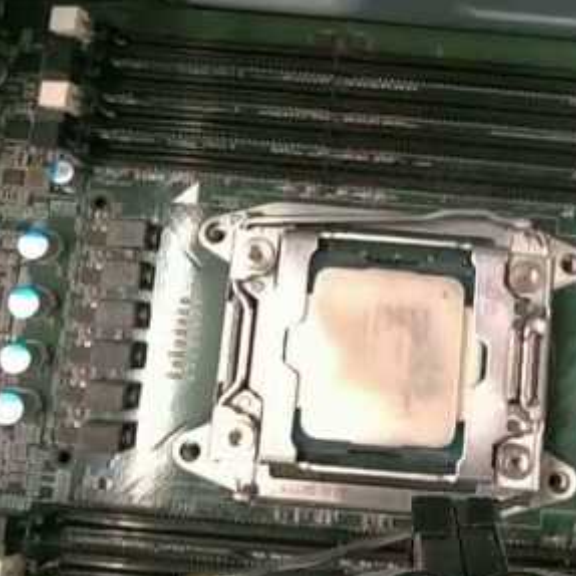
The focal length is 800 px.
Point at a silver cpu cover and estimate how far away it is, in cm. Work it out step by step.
Pixel: (386, 344)
Endpoints: (222, 351), (547, 366)
Apparent span = sqrt((547 - 222)^2 + (366 - 351)^2) = 325 px
Real span ≈ 8.2 cm
Depth = focal length * real span / apparent span = 800 * 8.2 / 325 = 20.2 cm
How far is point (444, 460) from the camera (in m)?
0.199
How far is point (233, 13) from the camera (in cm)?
22.1
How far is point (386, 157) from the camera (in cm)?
21.4
